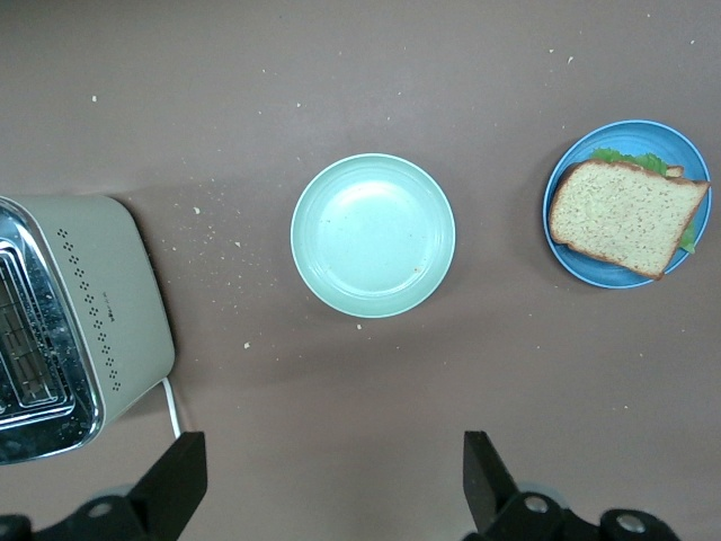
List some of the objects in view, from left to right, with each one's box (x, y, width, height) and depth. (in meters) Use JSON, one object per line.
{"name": "white toaster", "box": [0, 196, 175, 268], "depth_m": 0.403}
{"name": "blue plate", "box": [291, 154, 164, 164], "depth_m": 0.544}
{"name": "blue plate", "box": [543, 119, 169, 170], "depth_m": 0.518}
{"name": "sandwich", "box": [549, 149, 161, 131], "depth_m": 0.480}

